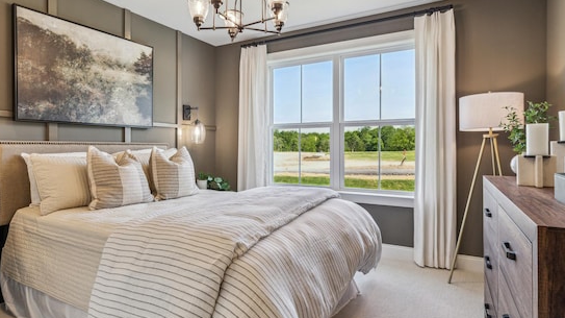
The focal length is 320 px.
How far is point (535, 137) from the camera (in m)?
1.646
